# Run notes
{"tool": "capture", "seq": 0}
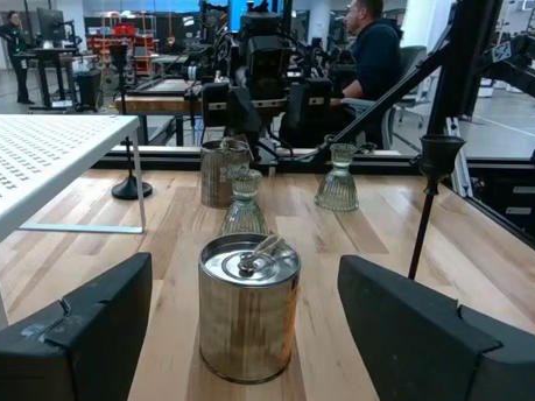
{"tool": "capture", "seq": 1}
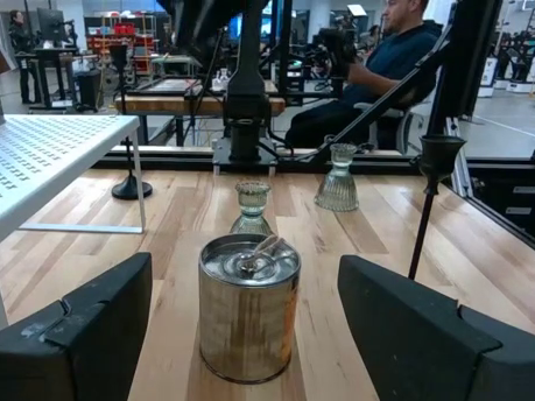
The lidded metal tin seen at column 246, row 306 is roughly 69 mm across.
